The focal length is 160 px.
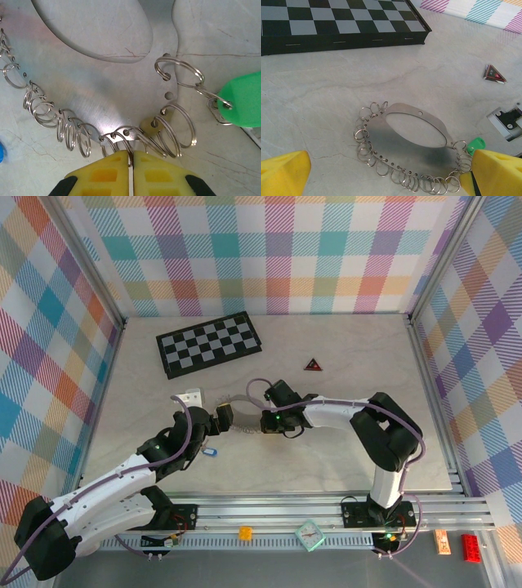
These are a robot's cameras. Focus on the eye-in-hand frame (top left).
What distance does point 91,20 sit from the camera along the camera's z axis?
0.100 metres

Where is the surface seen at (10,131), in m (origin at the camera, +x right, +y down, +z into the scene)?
(-0.125, 0.034, 0.168)

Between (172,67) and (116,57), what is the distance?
3.4 centimetres

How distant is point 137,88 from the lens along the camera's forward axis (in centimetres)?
9.3

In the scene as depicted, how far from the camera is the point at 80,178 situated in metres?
0.062

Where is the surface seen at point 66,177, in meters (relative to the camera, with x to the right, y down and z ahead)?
(-0.025, 0.032, 0.063)

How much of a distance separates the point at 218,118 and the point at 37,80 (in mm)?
134

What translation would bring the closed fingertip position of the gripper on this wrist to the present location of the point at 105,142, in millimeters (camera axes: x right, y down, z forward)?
(-18, -5, 18)

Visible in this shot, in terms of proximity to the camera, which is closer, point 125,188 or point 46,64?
point 125,188

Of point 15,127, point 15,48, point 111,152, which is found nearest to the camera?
point 111,152

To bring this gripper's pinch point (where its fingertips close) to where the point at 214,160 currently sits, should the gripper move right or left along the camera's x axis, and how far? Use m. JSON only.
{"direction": "right", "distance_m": 0.042}

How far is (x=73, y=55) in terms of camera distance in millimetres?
111

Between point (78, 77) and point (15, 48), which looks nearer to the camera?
point (78, 77)

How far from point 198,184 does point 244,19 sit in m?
0.068

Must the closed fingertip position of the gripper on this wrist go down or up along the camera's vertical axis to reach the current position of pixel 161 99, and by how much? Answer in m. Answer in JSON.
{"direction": "up", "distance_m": 0.035}

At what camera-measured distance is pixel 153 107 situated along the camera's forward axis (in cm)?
9.0

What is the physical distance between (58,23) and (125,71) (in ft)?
0.209

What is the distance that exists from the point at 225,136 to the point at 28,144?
16.9cm

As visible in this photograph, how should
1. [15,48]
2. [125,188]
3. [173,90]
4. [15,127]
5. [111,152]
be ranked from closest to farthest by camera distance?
[125,188], [173,90], [111,152], [15,48], [15,127]

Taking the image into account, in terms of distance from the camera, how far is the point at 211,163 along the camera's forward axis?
8.1cm

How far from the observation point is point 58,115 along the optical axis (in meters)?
0.128

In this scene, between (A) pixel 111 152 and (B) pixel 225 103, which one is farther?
(A) pixel 111 152

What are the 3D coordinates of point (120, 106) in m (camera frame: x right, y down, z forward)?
(-0.005, 0.005, 0.100)

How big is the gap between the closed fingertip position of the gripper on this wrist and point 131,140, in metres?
0.012

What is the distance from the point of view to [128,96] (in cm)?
9.7

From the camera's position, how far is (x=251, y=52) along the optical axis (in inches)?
2.62
